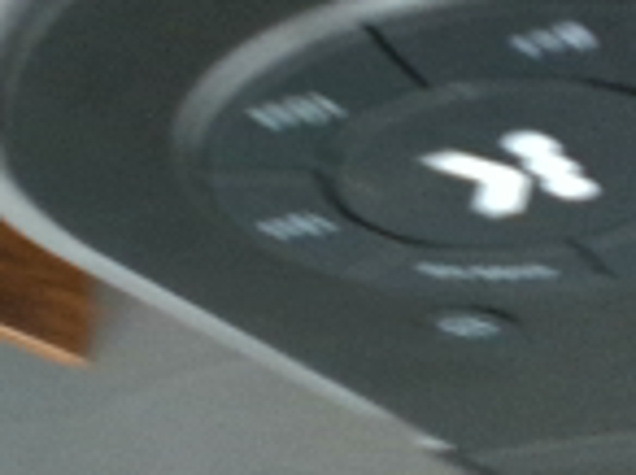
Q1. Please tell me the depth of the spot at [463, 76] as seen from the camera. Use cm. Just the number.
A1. 12.3

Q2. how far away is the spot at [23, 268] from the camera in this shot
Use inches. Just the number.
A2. 24.1

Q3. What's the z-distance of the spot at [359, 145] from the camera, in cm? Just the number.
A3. 13.6

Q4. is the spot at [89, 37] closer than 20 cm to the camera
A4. yes

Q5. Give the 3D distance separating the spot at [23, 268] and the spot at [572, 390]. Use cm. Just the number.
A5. 43.6

